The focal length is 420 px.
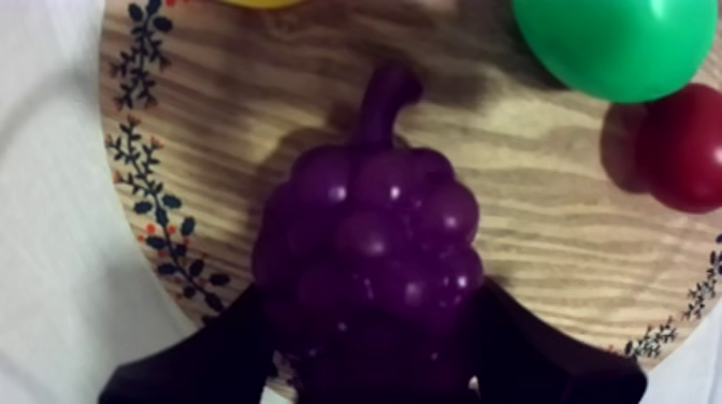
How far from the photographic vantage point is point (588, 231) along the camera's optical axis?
0.158 meters

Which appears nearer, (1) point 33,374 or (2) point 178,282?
(2) point 178,282

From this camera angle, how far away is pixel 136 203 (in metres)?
0.141

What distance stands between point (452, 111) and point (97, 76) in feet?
0.457

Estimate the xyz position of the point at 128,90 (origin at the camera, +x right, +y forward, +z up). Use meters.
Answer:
(-0.084, 0.130, 0.042)

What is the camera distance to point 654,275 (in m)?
0.162

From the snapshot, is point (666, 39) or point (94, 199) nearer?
point (666, 39)

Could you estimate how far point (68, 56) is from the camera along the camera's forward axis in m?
0.132

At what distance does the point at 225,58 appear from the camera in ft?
0.433

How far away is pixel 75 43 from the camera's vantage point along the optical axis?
0.430 feet

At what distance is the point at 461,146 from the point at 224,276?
101mm

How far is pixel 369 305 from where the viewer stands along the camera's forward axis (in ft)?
0.327

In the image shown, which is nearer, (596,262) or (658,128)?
(658,128)

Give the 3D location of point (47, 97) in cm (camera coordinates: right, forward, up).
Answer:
(-13.4, 13.7, 4.6)

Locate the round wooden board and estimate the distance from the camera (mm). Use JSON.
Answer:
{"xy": [538, 248], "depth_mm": 160}

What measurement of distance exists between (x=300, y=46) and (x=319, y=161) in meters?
0.054

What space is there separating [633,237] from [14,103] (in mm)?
289

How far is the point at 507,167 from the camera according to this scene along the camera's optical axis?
0.150m
